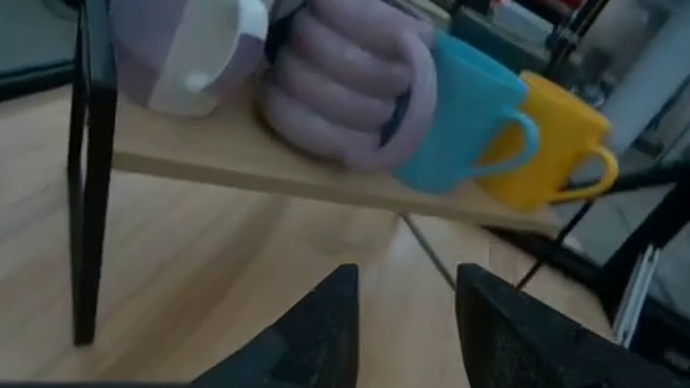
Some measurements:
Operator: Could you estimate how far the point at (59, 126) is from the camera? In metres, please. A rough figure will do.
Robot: Maybe 0.48 m.
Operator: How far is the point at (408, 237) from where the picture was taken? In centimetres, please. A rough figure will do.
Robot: 62 cm.
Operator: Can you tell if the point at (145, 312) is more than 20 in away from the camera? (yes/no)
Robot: no
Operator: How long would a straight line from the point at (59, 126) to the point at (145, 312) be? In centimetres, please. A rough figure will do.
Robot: Close to 23 cm.
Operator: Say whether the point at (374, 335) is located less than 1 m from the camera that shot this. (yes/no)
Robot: yes
